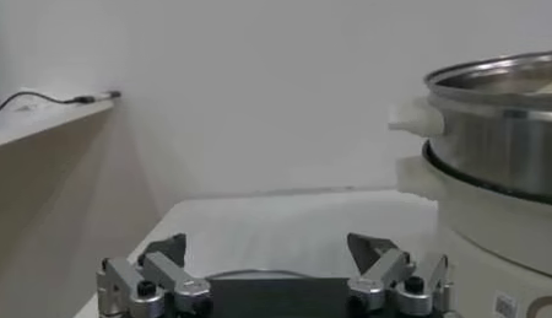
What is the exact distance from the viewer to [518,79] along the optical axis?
0.448m

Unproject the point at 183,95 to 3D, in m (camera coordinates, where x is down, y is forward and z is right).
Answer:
(-0.114, 0.707, -0.166)

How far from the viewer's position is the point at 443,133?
341mm

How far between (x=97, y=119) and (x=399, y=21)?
0.557m

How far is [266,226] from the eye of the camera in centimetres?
61.5

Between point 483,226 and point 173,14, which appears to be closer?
point 483,226

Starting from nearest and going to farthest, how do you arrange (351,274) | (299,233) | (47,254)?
1. (351,274)
2. (299,233)
3. (47,254)

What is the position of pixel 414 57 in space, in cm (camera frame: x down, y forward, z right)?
(-16.0, 64.3, 21.5)

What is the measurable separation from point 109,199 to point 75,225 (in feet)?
0.343

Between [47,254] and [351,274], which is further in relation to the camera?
[47,254]

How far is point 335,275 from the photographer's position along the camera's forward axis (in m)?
0.479

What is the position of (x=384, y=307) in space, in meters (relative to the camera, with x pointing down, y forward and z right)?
(0.058, 0.162, 0.042)

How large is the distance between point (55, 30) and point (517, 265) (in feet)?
2.521

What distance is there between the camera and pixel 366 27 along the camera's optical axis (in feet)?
2.097

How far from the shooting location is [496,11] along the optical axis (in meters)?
0.610

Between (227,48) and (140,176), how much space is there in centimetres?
29.6

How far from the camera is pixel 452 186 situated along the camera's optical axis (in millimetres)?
336

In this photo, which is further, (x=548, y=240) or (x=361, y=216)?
(x=361, y=216)

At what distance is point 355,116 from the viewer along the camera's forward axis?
0.681 meters

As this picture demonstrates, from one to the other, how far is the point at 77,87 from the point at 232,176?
33.5 centimetres

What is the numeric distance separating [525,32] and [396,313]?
0.609m

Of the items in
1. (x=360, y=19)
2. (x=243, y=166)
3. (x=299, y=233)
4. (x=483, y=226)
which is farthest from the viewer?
(x=243, y=166)

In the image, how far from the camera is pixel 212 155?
2.401 feet
